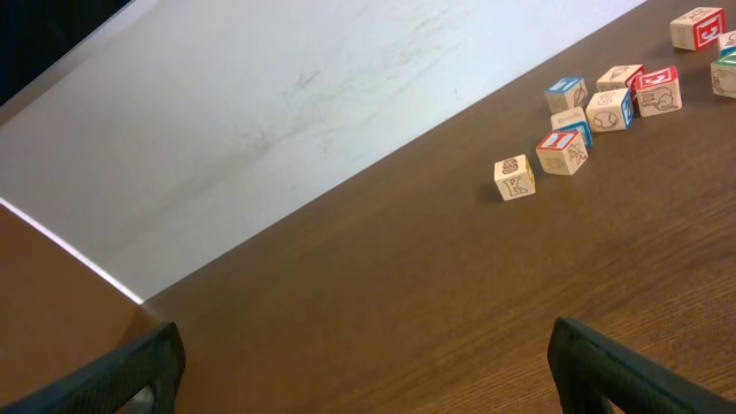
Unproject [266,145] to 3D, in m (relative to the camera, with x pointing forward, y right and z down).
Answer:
(0.597, -0.164, -0.100)

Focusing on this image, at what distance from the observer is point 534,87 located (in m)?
0.53

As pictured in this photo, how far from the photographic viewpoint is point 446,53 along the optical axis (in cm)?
55.6

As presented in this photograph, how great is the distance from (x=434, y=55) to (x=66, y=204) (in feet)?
2.11

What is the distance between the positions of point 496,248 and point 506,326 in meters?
0.08

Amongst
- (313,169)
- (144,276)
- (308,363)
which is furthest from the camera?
(144,276)

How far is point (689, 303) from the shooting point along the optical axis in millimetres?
218

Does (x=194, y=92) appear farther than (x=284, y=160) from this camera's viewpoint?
No

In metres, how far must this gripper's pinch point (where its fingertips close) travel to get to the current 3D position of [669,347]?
0.21

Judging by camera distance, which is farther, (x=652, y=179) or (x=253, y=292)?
(x=253, y=292)

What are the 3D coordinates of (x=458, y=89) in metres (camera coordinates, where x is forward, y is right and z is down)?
(0.583, 0.140, -0.186)

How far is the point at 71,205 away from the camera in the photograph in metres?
0.61

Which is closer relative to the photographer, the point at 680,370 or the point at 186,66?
the point at 680,370

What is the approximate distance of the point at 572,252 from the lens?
0.29 metres

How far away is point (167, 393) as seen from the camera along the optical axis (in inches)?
3.46

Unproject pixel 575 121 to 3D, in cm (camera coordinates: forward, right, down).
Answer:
(36.1, 20.1, -8.5)

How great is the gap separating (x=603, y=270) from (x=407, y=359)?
0.520 feet

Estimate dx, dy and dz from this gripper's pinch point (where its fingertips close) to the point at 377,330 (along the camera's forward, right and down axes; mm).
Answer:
(241, 9, 77)

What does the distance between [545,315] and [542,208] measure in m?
0.12

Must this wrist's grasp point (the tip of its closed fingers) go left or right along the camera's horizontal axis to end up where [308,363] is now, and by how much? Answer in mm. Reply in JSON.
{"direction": "left", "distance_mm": 56}

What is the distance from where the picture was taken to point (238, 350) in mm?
431

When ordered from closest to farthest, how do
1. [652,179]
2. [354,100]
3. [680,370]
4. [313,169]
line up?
[680,370] → [652,179] → [354,100] → [313,169]

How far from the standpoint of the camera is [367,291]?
1.270 feet

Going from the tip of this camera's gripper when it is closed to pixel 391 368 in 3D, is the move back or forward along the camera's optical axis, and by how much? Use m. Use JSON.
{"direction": "forward", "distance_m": 0.203}

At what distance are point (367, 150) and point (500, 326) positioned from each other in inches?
15.78

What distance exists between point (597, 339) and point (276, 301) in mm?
431

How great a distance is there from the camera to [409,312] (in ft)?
1.09
